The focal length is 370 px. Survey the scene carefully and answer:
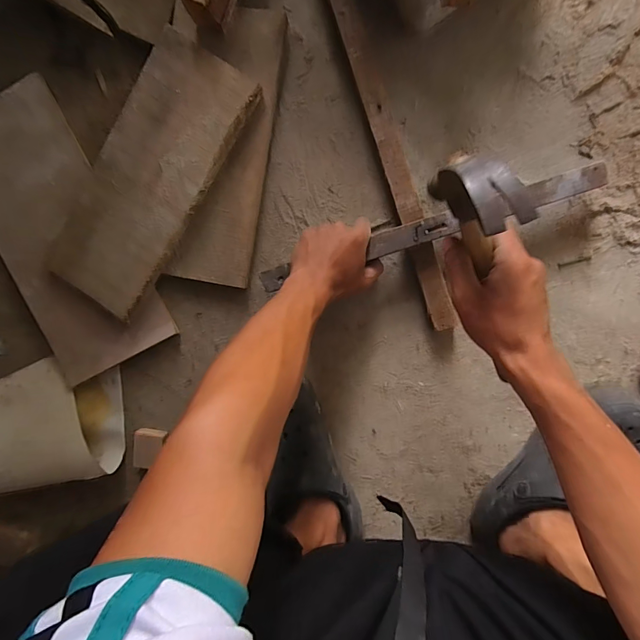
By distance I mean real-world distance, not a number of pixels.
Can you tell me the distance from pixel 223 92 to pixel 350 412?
457 mm

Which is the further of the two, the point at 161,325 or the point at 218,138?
the point at 161,325

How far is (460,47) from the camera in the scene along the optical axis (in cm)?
47.8

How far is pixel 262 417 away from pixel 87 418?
1.398 ft

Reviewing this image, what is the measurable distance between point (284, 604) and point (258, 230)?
0.415 meters

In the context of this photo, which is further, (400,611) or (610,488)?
(400,611)

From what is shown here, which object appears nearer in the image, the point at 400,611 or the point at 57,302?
the point at 400,611

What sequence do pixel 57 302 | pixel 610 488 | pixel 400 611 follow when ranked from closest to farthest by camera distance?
pixel 610 488
pixel 400 611
pixel 57 302

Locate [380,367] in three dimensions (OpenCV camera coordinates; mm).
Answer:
(85, 67, 527)

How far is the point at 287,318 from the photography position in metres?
0.324

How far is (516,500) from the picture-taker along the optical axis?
18.48 inches

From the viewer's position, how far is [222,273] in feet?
1.672

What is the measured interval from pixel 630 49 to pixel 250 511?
0.664 meters

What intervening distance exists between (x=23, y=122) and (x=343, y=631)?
2.302ft

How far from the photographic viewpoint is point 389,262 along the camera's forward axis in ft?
1.680

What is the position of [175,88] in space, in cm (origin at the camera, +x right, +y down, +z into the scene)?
(-18.3, -29.4, 47.3)

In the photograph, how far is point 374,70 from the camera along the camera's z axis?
18.66 inches

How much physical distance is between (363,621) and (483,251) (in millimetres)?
318

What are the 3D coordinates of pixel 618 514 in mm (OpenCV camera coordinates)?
(199, 130, 248)

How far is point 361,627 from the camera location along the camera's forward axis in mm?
292

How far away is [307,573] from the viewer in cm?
33.3

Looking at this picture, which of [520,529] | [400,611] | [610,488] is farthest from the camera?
[520,529]

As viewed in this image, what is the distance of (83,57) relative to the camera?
1.663 ft
